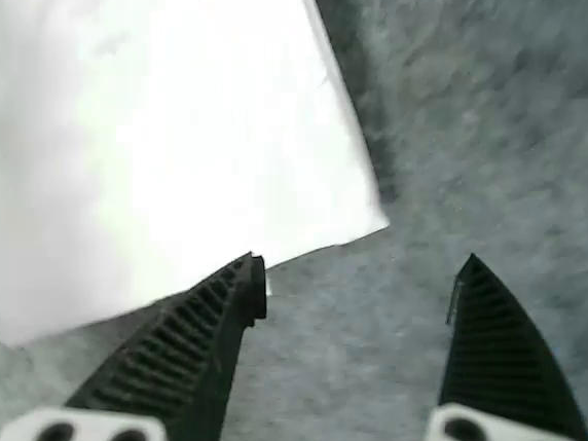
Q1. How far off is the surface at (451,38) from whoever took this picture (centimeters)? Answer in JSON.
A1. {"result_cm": 15.9}

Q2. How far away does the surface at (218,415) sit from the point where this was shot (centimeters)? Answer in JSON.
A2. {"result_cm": 10.3}

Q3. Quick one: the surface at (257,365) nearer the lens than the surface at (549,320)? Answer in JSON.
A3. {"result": false}

